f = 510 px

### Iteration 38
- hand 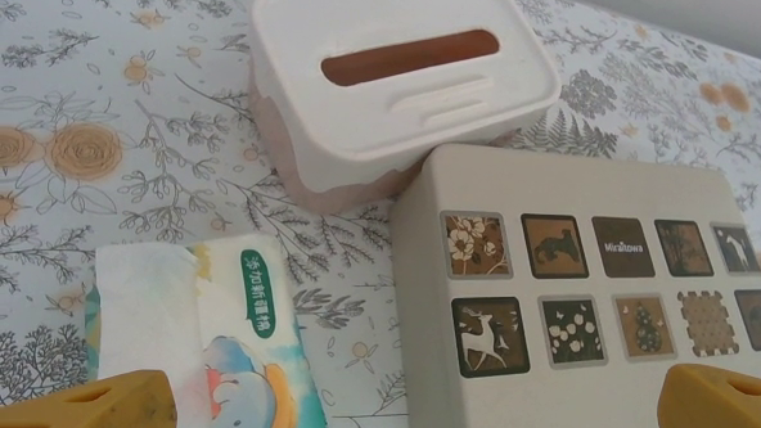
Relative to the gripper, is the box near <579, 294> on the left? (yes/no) No.
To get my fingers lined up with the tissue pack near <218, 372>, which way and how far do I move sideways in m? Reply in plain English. For the tissue pack near <218, 372>: 0.087 metres left.

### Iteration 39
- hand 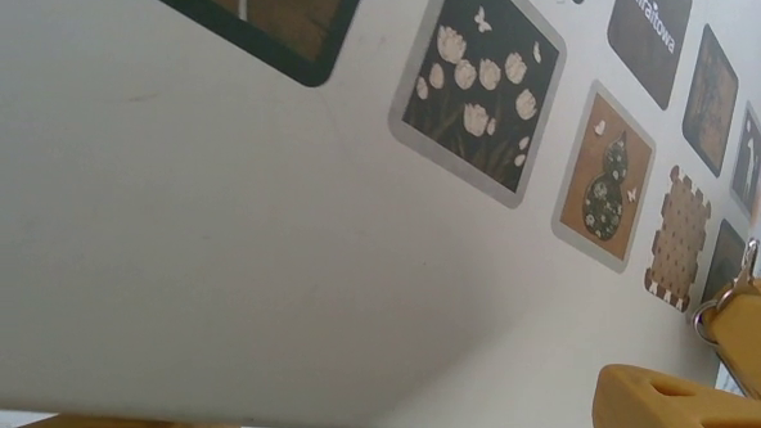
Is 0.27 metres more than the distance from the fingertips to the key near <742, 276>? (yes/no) Yes.

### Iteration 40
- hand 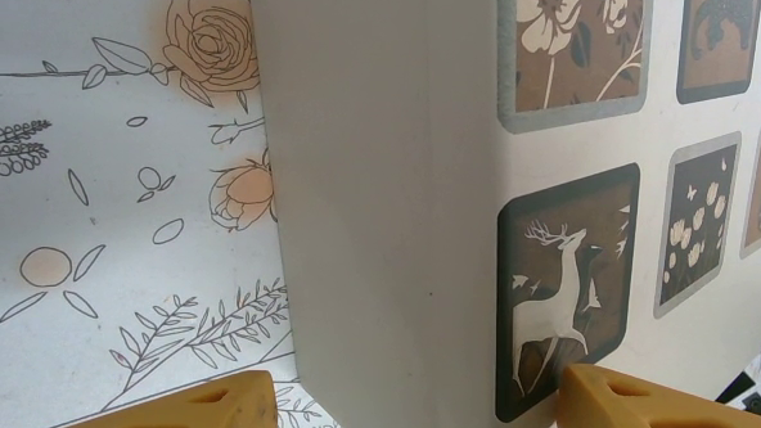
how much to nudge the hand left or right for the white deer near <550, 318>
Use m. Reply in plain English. 0.022 metres right, roughly.
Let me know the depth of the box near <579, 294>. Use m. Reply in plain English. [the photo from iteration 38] 0.286 metres or so.
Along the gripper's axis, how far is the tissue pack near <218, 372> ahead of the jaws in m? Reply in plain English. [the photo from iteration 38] 0.102 metres more.
